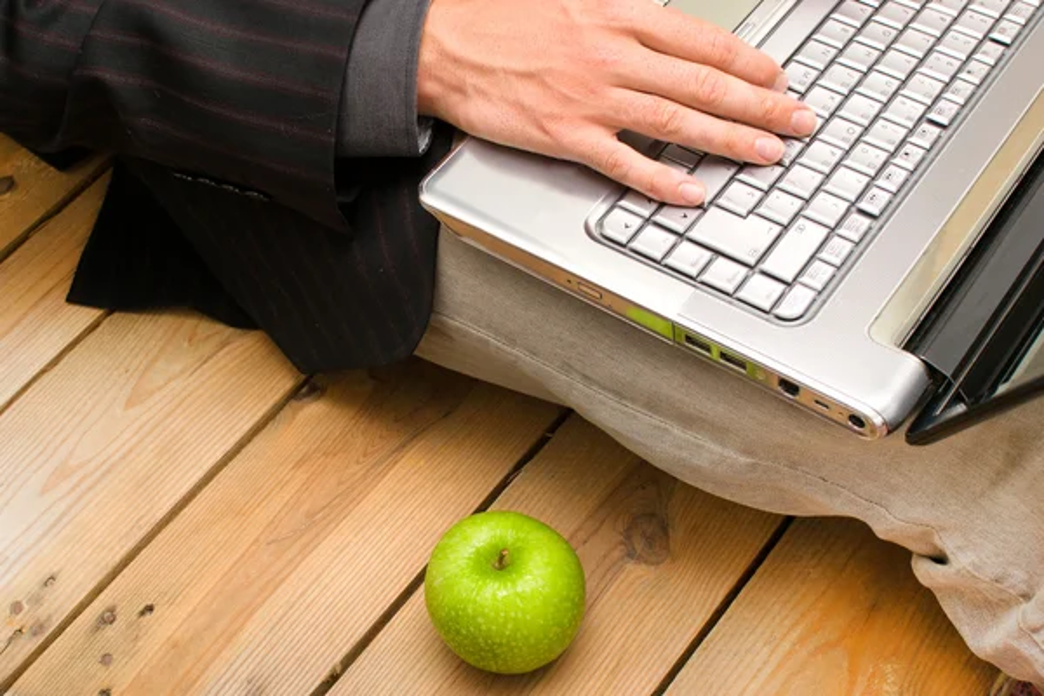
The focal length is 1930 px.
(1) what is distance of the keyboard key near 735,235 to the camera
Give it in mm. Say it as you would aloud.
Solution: eight hundred seventeen millimetres
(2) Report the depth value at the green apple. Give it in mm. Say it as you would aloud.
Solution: nine hundred four millimetres
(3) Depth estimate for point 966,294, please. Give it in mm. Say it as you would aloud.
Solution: eight hundred seven millimetres
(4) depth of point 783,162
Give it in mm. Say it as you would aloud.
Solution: eight hundred forty-two millimetres
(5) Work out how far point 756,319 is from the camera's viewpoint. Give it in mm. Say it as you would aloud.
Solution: seven hundred ninety-eight millimetres
